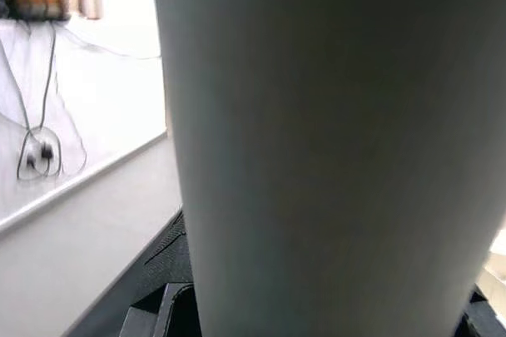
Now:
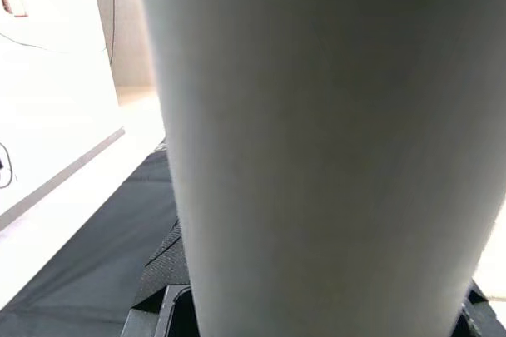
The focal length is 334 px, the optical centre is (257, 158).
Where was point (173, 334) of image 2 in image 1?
on the gripper
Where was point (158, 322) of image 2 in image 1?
moved
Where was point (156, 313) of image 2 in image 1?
on the gripper
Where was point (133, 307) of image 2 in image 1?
on the gripper
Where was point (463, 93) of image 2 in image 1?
out of view
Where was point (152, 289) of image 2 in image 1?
on the gripper
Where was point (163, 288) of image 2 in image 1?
on the gripper
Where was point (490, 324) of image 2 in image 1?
on the gripper
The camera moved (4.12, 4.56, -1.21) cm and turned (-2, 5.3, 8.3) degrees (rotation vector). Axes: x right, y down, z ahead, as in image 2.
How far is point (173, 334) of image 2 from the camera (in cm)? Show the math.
Same point in image 1: it moves with the camera, so can't triangulate
Estimated depth ≈ 6.1 cm
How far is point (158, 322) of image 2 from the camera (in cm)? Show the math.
Same point in image 1: it moved, so can't triangulate
Estimated depth ≈ 6.0 cm
